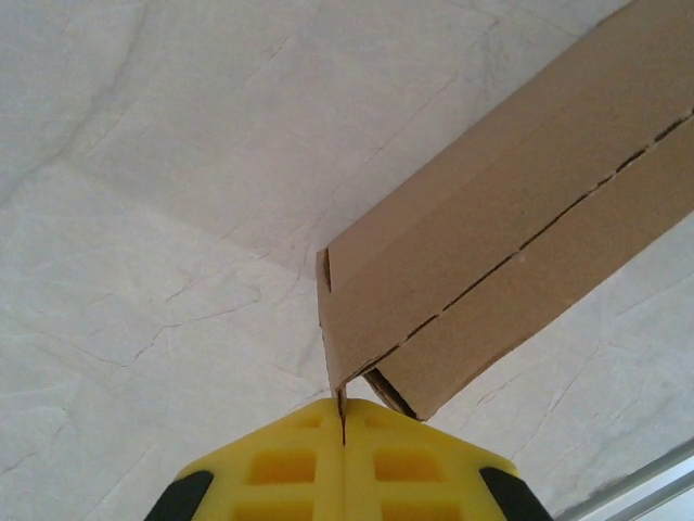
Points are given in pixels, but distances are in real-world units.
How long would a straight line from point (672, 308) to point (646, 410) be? 6.5 cm
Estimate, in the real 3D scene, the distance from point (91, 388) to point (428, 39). 28.8 cm
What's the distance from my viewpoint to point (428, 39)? 23.9 cm
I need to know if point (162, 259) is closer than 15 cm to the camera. Nope
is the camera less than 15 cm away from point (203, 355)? Nope
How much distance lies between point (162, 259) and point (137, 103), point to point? 9.1 cm
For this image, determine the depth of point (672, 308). 25.4 cm
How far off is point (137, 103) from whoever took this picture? 24.2 cm
